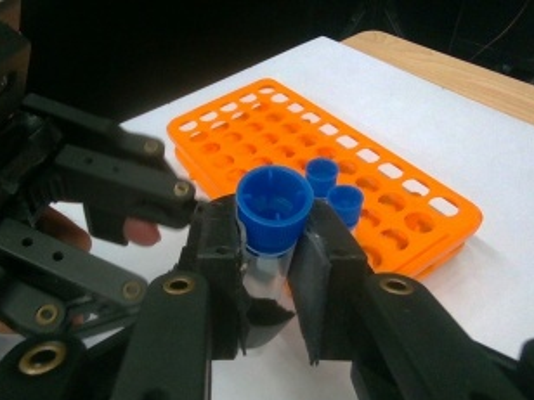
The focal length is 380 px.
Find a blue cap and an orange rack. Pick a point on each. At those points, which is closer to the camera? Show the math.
Blue cap: pixel (273, 189), depth ≈ 7.9 cm
Orange rack: pixel (257, 127), depth ≈ 33.9 cm
Depths: 7.9 < 33.9
Closer to the camera: blue cap
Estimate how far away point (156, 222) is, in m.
0.15
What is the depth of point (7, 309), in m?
0.10
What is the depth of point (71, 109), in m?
0.14
